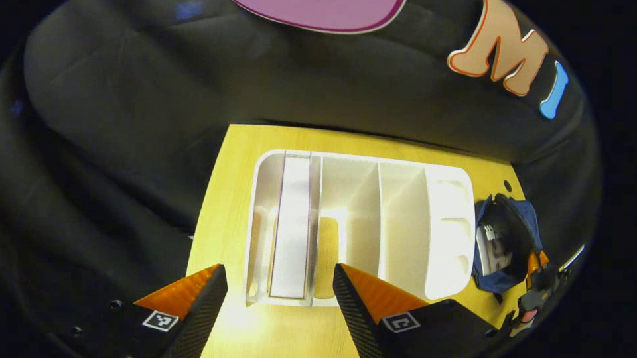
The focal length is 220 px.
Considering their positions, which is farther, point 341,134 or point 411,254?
point 341,134

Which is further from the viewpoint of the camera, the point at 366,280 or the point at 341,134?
the point at 341,134

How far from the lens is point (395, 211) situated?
0.392m

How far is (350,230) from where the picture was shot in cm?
40.2

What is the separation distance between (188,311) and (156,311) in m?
0.017

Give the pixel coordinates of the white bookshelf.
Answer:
(363, 226)

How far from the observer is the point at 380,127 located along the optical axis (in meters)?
0.464

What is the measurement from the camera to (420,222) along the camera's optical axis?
1.023 ft

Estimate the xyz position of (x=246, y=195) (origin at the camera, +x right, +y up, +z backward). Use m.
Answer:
(-0.143, -0.037, -0.405)

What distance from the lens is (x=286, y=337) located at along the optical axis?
281mm

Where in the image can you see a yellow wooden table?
(270, 351)

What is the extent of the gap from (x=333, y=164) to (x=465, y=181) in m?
0.243

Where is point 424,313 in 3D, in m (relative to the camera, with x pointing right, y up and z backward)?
(0.052, -0.068, -0.070)

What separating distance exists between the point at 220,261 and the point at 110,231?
0.331 metres

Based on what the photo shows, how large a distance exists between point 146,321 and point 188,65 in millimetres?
378

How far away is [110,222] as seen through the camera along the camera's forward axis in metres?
0.317

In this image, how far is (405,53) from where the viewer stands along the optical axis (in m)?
0.262

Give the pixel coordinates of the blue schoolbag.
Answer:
(501, 242)

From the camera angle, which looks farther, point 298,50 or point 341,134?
point 341,134

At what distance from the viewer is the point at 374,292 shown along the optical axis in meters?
0.105
